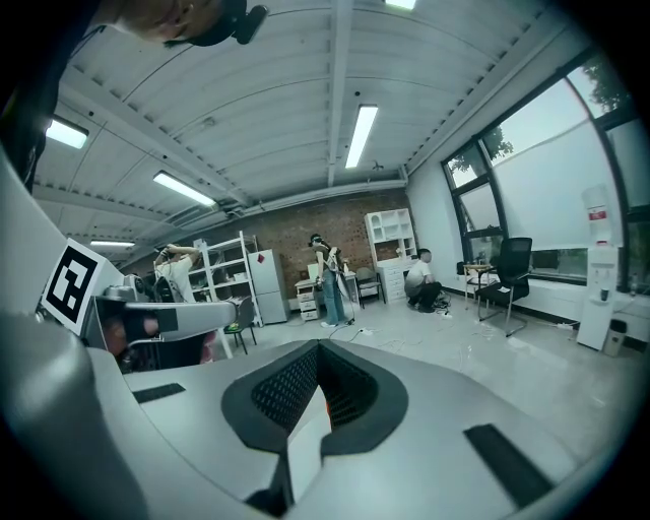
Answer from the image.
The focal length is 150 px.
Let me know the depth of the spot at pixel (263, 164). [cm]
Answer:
211.8
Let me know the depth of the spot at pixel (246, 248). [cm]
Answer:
325.8
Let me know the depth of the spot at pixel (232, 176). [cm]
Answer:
216.9
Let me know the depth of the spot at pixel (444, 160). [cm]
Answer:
207.8
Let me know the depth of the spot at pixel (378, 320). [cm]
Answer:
218.0
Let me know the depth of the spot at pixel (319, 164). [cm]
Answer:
246.2
